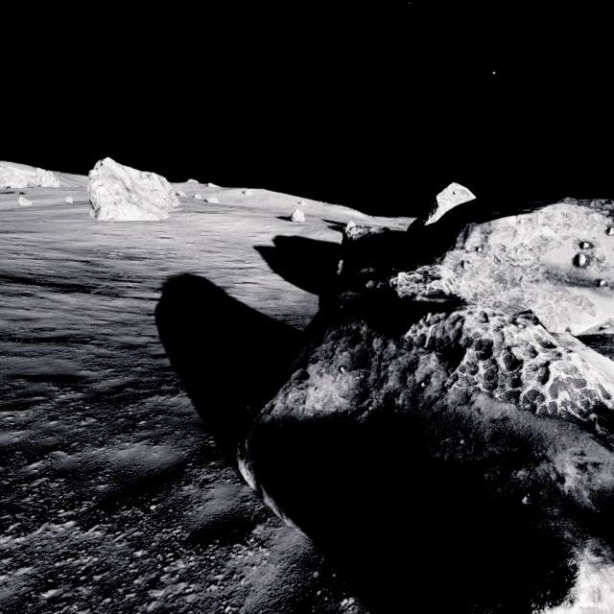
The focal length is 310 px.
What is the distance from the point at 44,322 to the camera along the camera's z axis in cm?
955

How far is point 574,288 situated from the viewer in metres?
11.7

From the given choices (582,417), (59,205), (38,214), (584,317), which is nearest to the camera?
(582,417)

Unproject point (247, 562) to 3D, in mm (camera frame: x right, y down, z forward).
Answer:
(-542, 2349, 2820)

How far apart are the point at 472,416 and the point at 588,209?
46.1 ft

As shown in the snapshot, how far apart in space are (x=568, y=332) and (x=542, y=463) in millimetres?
12048

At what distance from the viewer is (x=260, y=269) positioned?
2688cm

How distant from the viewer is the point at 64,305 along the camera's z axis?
11672mm

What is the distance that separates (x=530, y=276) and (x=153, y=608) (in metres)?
14.6

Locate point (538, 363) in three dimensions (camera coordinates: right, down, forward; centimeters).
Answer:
(202, 49, 268)

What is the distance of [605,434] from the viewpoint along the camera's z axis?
2.28 meters

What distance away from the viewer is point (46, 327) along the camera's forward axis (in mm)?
9188

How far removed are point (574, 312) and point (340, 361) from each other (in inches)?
469

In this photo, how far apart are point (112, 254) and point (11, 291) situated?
11800 mm

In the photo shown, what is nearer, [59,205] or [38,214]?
[38,214]

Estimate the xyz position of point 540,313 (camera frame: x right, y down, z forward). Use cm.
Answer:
(859, 23, 1129)

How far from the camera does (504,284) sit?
12.5 meters

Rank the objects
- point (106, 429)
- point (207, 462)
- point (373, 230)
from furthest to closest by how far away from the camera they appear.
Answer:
point (373, 230), point (106, 429), point (207, 462)

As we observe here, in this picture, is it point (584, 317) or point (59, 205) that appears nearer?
point (584, 317)

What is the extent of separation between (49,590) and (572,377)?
4570mm

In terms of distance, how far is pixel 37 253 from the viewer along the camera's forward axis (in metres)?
20.1

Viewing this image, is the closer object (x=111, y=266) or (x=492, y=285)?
(x=492, y=285)

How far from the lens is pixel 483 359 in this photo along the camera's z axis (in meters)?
2.91
